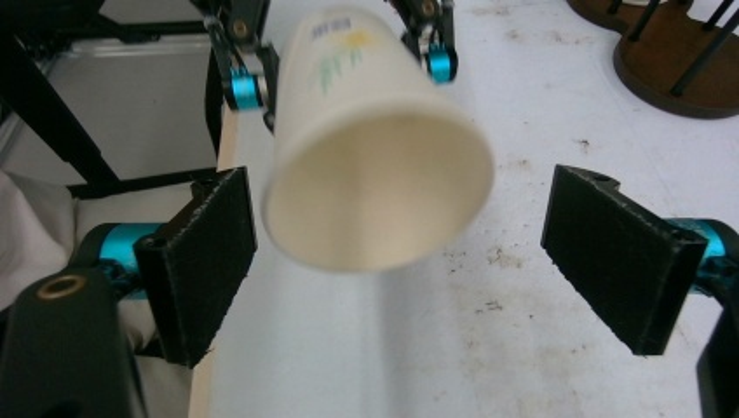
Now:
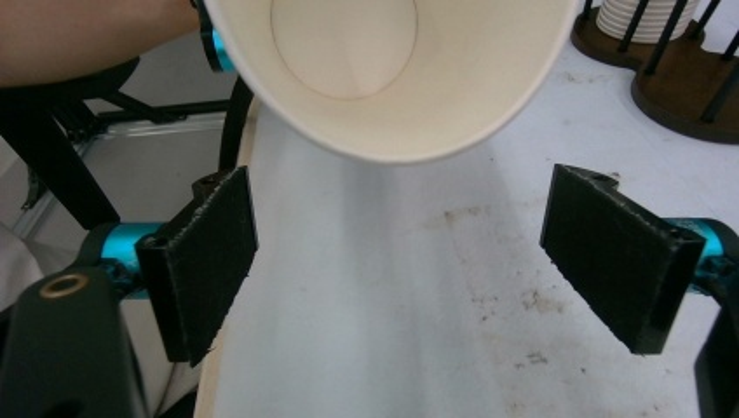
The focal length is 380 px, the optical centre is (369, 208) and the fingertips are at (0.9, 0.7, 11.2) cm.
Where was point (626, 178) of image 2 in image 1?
[594, 146]
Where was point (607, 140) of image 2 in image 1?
[583, 106]
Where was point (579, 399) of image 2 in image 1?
[525, 339]
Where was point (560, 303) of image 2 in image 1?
[519, 260]
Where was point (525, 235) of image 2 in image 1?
[496, 197]
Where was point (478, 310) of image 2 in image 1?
[448, 263]
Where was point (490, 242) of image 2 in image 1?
[464, 202]
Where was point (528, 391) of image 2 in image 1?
[484, 331]
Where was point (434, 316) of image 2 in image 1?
[410, 267]
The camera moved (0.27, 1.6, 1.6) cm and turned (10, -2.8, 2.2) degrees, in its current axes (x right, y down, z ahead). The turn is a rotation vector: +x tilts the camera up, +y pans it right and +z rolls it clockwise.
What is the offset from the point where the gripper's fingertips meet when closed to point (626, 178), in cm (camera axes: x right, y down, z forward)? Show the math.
In image 1: (594, 146)
Lens distortion: small
Without the rotation = (594, 146) rotated by (-10, 2.8, -2.2) degrees = (615, 203)
Parallax in y = 203 - 178 = 25 px
Pixels from centre = 203 - 208 = -5 px
Depth = (focal length * move down - pixels from centre * move ahead) / parallax = (380 * 1.6 - (-5) * 1.6) / 25 = (608 - (-8)) / 25 = 616 / 25 = 24.6 cm
Right of the camera: about 16.8 cm
Down from the camera: about -2.0 cm
Offset = (right, down, depth) - fingertips = (16.8, -2.0, 24.6) - (0.9, 0.7, 11.2) = (15.9, -2.7, 13.4) cm
If I closed now, would that point be between the fingertips? no
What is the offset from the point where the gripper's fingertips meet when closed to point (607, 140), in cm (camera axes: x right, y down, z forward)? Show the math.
In image 1: (583, 106)
Lens distortion: small
Without the rotation = (583, 106) rotated by (-10, 2.8, -2.2) degrees = (598, 164)
Parallax in y = 164 - 140 = 24 px
Pixels from centre = 164 - 208 = -44 px
Depth = (focal length * move down - pixels from centre * move ahead) / parallax = (380 * 1.6 - (-44) * 1.6) / 24 = (608 - (-70.4)) / 24 = 678.4 / 24 = 28.3 cm
Right of the camera: about 18.0 cm
Down from the camera: about -5.1 cm
Offset = (right, down, depth) - fingertips = (18.0, -5.1, 28.3) - (0.9, 0.7, 11.2) = (17.1, -5.8, 17.1) cm
If I closed now, would that point be between the fingertips? no
